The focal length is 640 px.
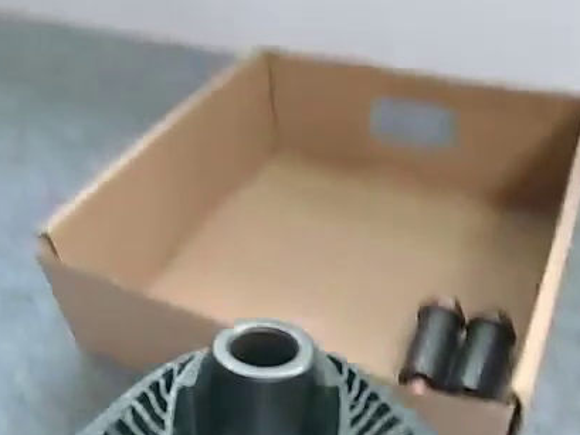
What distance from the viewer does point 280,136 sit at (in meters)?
0.397

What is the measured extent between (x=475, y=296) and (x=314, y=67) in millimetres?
153

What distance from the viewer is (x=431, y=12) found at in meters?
0.427

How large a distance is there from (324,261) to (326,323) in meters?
0.042

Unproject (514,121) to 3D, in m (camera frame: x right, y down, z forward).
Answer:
(0.113, -0.049, 0.324)

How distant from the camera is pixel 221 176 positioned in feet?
1.169

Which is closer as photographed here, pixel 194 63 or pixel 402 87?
pixel 402 87

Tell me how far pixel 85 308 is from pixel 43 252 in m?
0.028

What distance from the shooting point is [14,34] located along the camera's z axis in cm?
59.3

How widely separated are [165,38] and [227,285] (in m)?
0.301

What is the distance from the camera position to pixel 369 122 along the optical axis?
1.191 feet

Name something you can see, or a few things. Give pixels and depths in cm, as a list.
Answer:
- black cylindrical sleeve (261,404): 10.9 cm

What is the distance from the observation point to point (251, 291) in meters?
0.311

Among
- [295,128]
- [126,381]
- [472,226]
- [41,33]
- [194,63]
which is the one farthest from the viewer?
[41,33]

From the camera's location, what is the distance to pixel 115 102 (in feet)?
1.545

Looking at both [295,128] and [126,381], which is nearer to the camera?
[126,381]

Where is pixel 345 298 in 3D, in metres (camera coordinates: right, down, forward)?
(0.026, 0.038, 0.302)

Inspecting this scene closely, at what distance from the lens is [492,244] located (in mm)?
324
